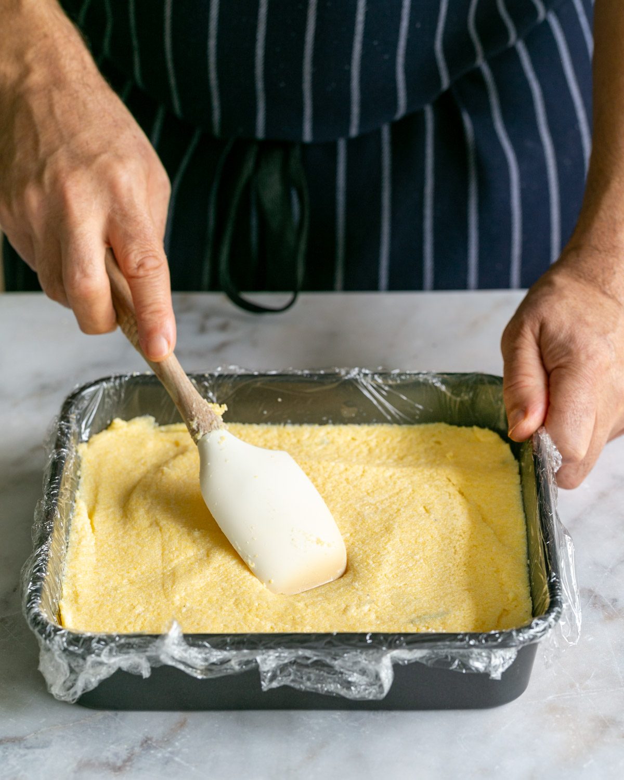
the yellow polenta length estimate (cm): 22
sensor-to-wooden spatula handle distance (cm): 65
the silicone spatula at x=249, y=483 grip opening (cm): 5
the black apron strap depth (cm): 83
